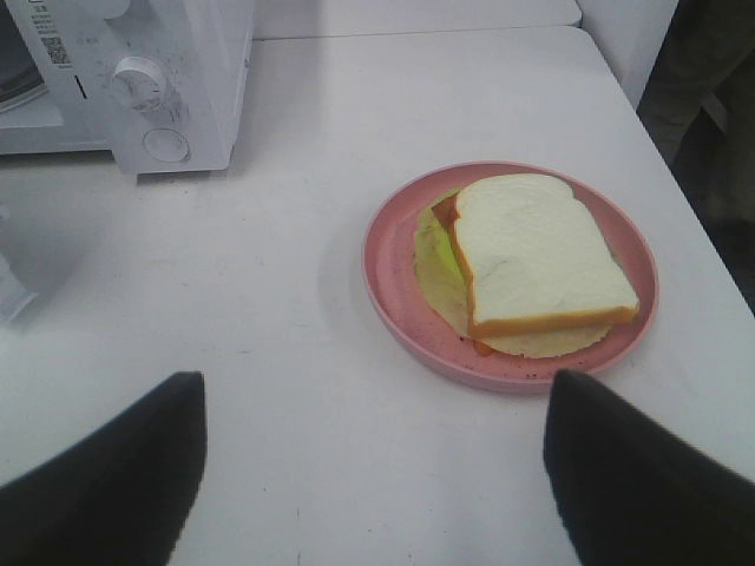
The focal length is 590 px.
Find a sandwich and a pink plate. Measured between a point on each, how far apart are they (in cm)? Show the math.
Sandwich: pixel (517, 268), depth ≈ 40.0 cm
Pink plate: pixel (415, 324), depth ≈ 42.3 cm
Difference across the image ≈ 7.9 cm
Depth difference = 42.3 − 40.0 = 2.3 cm
Total distance = √(difference across the image² + depth difference²) = √(7.9² + 2.3²) = 8.2 cm
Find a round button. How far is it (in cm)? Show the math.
Position in the image: (163, 144)
Edges: (143, 145), (188, 145)
Size in pixels = 188 − 143 = 45 px
Actual size ≈ 3.6 cm
Distance = focal length × actual size / size in pixels = 590 × 3.6 / 45 = 47.2 cm
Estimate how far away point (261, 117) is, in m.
0.594
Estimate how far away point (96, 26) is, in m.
0.410
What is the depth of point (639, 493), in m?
0.086
